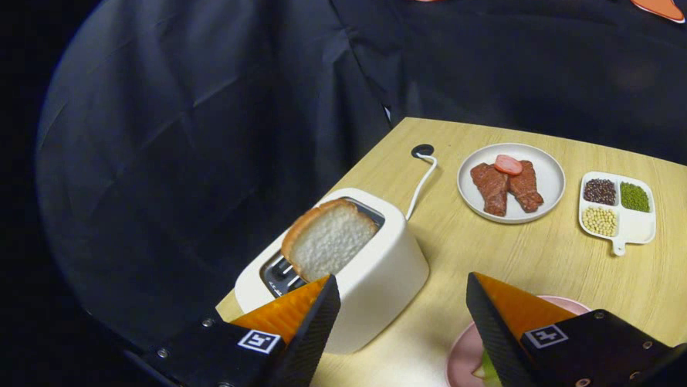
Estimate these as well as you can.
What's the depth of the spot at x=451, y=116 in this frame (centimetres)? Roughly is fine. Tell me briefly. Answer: Its depth is about 81 centimeters.
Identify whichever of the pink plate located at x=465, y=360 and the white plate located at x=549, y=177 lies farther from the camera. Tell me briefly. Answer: The white plate is deeper.
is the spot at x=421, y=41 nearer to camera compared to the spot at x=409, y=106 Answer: Yes.
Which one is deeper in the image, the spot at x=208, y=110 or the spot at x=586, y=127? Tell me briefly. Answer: It would be the spot at x=208, y=110.
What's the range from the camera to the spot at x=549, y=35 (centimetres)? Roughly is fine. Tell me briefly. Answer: Depth: 31 centimeters.
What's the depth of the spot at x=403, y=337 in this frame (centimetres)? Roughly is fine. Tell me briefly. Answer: Depth: 29 centimeters.
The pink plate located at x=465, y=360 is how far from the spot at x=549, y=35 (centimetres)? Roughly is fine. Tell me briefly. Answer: 71 centimeters or so.
